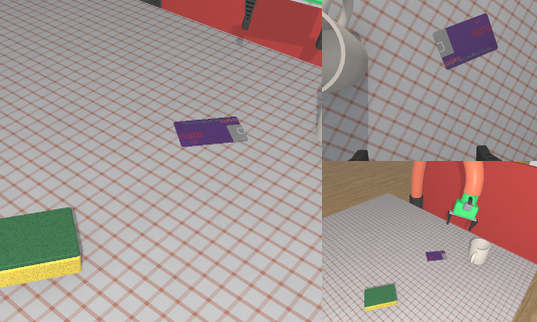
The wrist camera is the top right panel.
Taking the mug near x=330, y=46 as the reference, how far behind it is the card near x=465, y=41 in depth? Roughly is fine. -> 29 mm
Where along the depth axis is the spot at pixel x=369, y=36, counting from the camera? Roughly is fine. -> 200 mm
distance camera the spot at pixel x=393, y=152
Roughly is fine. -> 212 mm
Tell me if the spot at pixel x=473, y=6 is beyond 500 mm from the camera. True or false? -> False
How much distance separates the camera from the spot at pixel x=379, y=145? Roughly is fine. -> 208 mm
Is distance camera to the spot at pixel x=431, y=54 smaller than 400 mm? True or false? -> True
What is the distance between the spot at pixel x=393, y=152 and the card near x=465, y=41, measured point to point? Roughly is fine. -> 185 mm
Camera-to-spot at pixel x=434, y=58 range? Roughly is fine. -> 214 mm
